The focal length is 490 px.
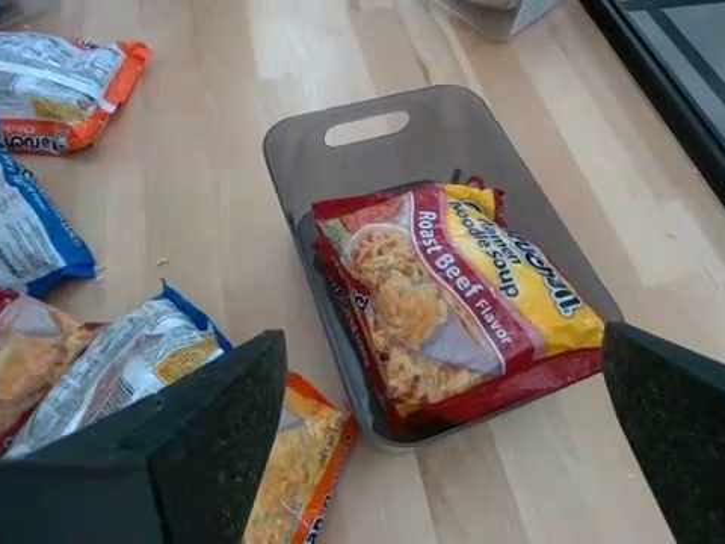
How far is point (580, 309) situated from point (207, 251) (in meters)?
0.24

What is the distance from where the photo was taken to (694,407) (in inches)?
2.92

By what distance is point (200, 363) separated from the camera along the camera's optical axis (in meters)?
0.23

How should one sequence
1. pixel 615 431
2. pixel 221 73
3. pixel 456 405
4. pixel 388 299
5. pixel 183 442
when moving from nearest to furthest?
1. pixel 183 442
2. pixel 456 405
3. pixel 388 299
4. pixel 615 431
5. pixel 221 73

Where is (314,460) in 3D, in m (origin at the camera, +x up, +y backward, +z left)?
(-0.093, -0.245, 0.023)

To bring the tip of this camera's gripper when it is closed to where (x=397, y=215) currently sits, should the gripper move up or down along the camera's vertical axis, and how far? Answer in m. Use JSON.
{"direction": "up", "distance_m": 0.048}

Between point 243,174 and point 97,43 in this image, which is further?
point 97,43

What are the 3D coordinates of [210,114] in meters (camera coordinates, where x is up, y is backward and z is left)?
(0.128, -0.404, 0.122)

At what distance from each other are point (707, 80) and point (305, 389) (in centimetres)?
206.4

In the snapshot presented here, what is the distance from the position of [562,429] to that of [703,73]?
1997mm

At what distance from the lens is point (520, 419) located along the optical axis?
0.29 metres

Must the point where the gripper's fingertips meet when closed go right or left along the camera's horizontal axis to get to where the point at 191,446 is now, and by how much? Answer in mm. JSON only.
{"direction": "left", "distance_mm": 42}

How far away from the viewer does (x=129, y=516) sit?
56 mm

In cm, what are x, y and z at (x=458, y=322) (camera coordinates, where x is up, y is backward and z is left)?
(-2.2, -21.6, -4.3)

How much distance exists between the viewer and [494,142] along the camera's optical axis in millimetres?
292

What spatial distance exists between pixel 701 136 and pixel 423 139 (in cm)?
24.5

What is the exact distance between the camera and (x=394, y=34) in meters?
0.46

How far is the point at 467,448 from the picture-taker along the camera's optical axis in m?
0.28

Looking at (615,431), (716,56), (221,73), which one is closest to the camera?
(615,431)

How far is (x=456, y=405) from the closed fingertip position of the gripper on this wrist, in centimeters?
10.9

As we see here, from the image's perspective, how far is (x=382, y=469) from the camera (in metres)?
0.27

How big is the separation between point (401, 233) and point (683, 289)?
22.5cm

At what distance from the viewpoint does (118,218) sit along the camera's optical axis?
0.35 metres

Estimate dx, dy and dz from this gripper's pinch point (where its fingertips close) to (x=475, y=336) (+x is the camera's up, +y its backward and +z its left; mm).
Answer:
(-10, -105, -31)

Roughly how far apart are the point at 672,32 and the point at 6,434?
2.33 meters

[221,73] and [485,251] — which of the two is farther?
[221,73]

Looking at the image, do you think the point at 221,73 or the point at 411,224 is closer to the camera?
the point at 411,224
